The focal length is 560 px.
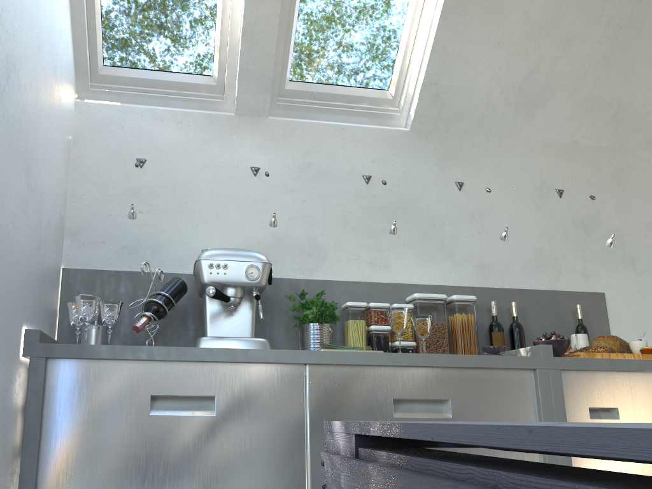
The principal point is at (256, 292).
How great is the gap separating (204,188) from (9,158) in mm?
1180

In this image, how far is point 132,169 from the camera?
280 centimetres

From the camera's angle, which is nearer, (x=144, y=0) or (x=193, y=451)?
(x=193, y=451)

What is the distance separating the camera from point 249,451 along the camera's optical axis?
6.74 feet

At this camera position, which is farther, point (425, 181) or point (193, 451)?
point (425, 181)

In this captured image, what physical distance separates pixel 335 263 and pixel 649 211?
192 cm

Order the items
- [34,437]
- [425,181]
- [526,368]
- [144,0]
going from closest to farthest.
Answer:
[34,437]
[526,368]
[144,0]
[425,181]

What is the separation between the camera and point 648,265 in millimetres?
3129

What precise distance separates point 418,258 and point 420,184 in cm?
42

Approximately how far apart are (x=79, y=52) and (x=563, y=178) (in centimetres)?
271

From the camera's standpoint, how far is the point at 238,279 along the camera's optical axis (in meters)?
2.36

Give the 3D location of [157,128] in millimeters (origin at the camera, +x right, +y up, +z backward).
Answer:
(-504, 840, -2868)

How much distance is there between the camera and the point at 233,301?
7.85 ft

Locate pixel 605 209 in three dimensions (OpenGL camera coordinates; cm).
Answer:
(198, 47, -317)

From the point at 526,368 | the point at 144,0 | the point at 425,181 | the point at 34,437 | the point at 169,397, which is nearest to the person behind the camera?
the point at 34,437

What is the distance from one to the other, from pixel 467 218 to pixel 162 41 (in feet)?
6.10

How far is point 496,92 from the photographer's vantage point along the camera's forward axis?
9.91ft

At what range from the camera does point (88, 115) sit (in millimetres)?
2829

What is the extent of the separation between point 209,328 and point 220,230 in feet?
1.92

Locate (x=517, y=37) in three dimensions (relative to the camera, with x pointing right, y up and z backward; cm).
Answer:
(136, 131, -287)

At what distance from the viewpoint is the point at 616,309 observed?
9.97ft

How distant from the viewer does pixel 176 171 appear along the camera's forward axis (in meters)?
2.83

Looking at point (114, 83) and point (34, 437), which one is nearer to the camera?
point (34, 437)
